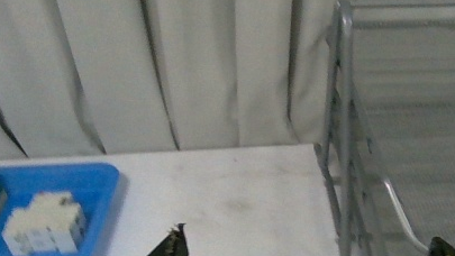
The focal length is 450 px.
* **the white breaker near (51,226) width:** 8 cm
